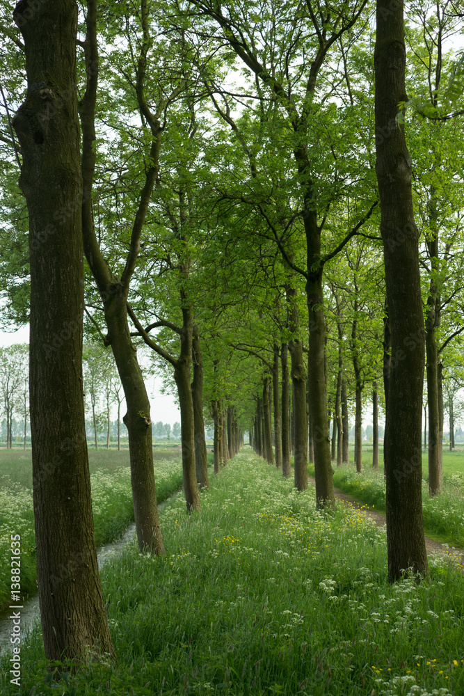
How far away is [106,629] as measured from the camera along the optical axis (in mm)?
4152

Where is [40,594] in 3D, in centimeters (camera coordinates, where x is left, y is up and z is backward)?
(167, -215, -400)

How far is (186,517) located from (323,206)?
8119mm

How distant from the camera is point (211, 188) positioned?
1030 cm

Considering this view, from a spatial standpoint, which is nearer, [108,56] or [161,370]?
[108,56]

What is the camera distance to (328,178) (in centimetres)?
953

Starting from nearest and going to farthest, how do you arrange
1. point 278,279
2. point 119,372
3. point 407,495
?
point 407,495 → point 119,372 → point 278,279

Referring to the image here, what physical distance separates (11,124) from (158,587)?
5.89 metres

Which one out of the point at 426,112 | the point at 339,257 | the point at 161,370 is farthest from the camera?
the point at 161,370

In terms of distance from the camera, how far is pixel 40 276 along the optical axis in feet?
13.4

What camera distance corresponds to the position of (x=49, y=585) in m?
3.88

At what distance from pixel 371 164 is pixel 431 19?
309 inches

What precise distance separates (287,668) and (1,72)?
393 inches

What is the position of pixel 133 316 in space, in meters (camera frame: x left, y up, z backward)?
(2.15, 0.70, -10.09)

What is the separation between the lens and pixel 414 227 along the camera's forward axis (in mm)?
6102

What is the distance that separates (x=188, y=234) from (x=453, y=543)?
9464 mm

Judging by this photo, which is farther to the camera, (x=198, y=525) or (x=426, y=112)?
(x=198, y=525)

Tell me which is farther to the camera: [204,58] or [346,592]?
[204,58]

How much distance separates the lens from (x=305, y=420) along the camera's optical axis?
1429 cm

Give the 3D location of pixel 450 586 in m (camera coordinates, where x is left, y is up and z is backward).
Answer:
(-2.69, -2.93, -5.66)

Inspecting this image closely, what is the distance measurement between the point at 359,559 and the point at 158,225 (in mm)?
8844

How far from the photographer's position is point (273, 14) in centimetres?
1052

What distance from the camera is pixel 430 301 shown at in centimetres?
1501
